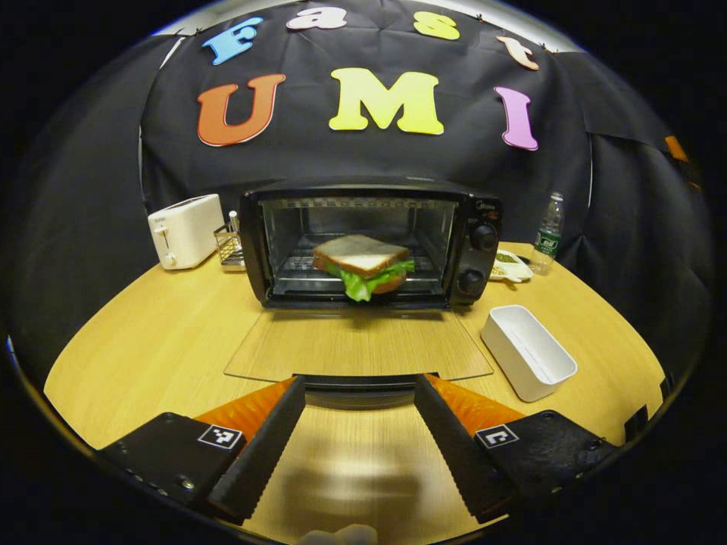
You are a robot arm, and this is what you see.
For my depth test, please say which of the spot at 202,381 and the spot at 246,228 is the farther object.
The spot at 246,228.
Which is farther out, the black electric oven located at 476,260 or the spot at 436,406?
The black electric oven located at 476,260.
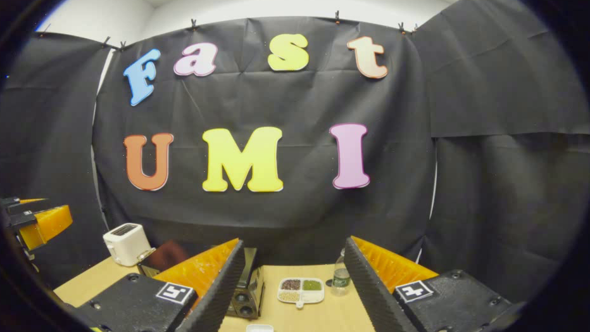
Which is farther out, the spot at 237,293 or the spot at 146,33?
The spot at 146,33.
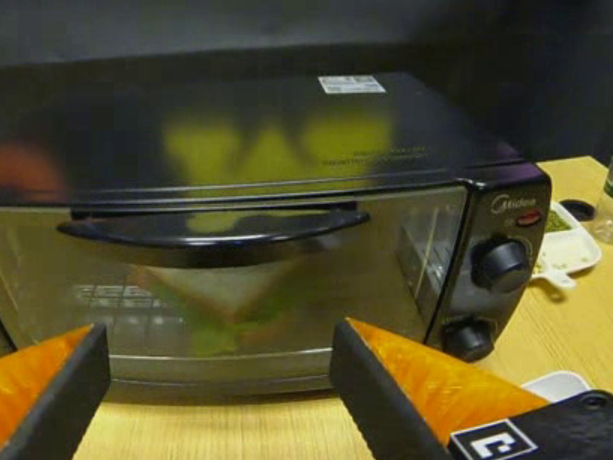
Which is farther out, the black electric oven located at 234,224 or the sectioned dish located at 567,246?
The sectioned dish.
